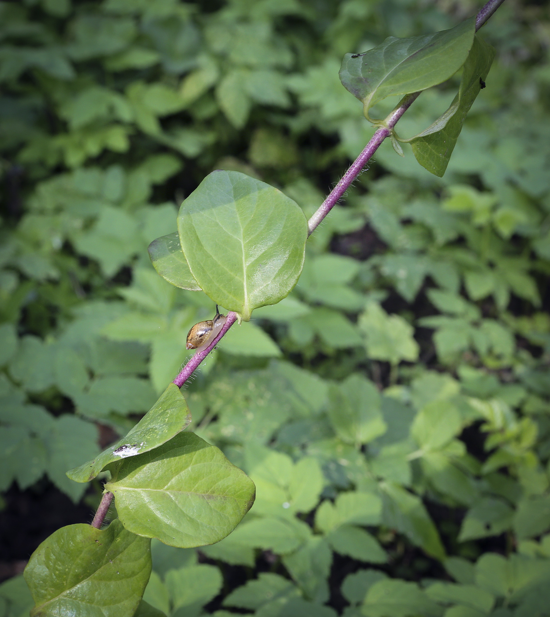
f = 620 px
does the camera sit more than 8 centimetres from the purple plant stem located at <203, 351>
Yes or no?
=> Yes
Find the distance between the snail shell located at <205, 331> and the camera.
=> 18.0 centimetres or so.
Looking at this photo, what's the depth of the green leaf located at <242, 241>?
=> The green leaf located at <242, 241> sits about 18.2 centimetres away.
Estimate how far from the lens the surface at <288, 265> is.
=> I'd estimate 17.7 centimetres.
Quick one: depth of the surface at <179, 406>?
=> Estimated at 17.0 centimetres.
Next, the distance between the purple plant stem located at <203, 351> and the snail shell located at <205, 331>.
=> My estimate is 0.7 centimetres.
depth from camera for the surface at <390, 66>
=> Approximately 18.0 centimetres.
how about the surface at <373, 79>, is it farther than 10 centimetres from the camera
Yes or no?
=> Yes
